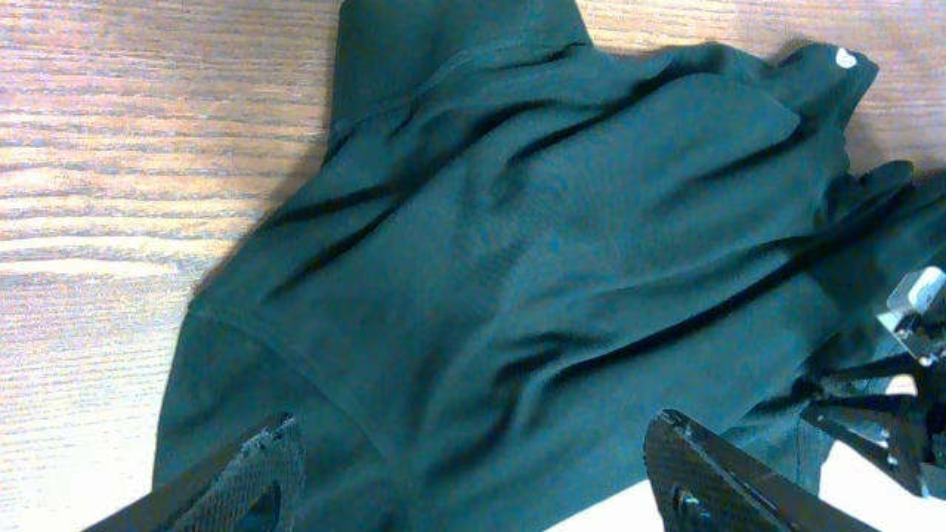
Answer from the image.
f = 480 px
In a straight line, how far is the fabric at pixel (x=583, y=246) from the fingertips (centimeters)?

21.5 cm

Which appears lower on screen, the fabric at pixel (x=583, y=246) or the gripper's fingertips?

the gripper's fingertips

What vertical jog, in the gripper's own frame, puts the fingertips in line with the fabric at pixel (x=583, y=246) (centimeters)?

down: 4.6 cm

